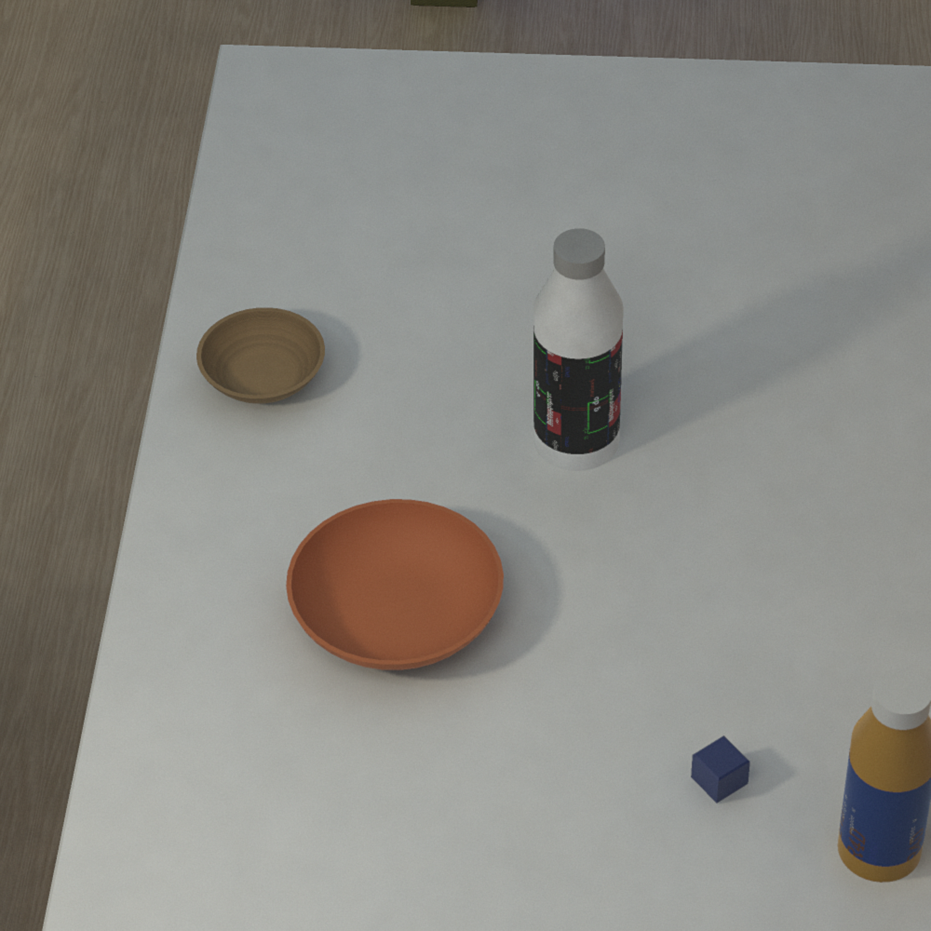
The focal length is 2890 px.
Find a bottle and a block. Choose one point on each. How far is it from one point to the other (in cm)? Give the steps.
Bottle: at (577, 357), depth ≈ 171.4 cm
Block: at (720, 769), depth ≈ 160.1 cm
Difference in the image plane ≈ 24.4 cm
Depth difference = 171.4 - 160.1 = 11.3 cm
Total distance = √(difference in the image plane² + depth difference²) = √(24.4² + 11.3²) = 26.9 cm
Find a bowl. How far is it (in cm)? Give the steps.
Location: (261, 355)
Opposite edges: (196, 355), (324, 355)
Size in pixels = 324 - 196 = 128 px
Physical size ≈ 8.1 cm
Depth = focal length · physical size / size in pixels = 2890 · 8.1 / 128 = 182.9 cm
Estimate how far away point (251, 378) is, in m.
1.841
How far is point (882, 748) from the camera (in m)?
1.500
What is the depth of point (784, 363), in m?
1.847
